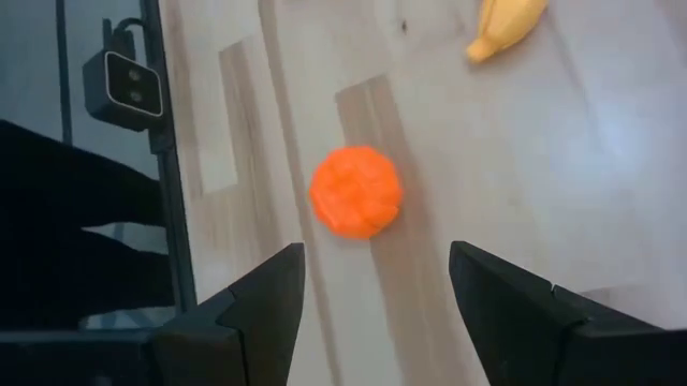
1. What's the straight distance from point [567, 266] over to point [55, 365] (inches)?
approx. 7.9 in
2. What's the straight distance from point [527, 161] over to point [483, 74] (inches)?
approx. 2.2 in
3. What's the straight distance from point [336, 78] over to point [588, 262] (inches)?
approx. 7.2 in
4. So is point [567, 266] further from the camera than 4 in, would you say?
yes
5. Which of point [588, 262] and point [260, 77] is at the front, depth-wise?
point [588, 262]
